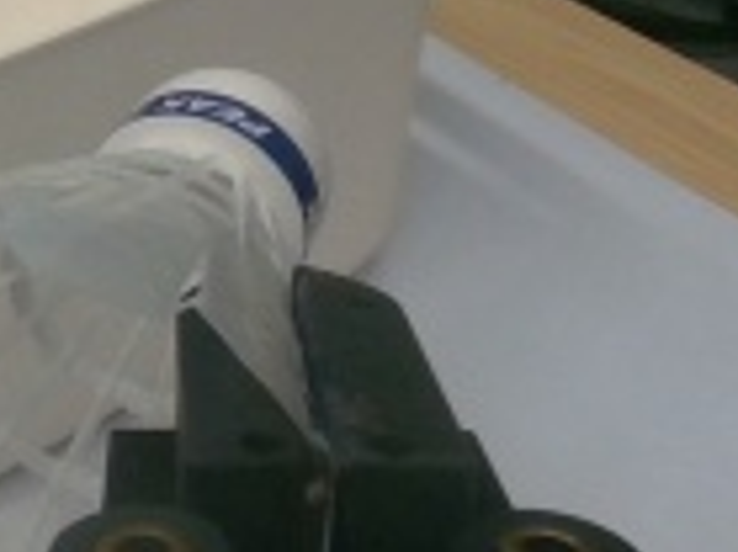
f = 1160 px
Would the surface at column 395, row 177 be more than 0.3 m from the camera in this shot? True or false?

True

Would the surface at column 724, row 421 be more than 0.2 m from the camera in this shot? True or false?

True

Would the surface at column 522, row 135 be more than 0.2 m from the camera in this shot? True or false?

True

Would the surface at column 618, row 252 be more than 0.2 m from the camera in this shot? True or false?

True

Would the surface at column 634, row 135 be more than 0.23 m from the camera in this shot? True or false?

True

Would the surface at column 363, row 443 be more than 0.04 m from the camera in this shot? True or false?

True

